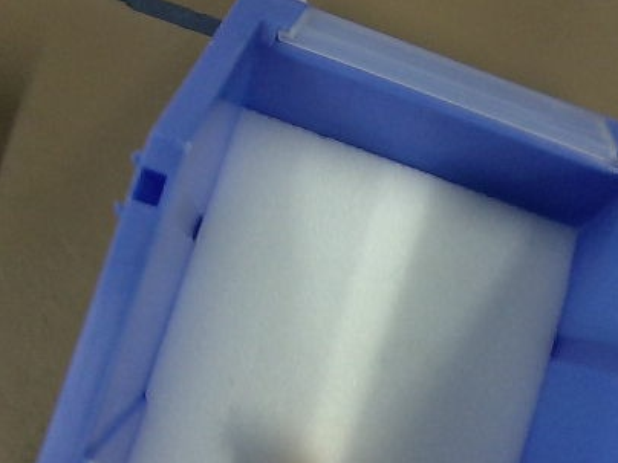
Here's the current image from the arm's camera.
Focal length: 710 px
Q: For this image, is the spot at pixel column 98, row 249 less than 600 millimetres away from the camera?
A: yep
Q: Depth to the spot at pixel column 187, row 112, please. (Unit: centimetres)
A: about 23.0 centimetres
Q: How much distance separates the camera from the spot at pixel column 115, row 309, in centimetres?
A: about 21.0 centimetres
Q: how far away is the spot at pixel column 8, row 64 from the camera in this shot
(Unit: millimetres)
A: about 352 millimetres
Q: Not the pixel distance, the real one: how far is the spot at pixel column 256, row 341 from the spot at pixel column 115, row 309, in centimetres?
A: about 11.9 centimetres
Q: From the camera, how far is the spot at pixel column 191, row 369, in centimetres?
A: about 31.7 centimetres
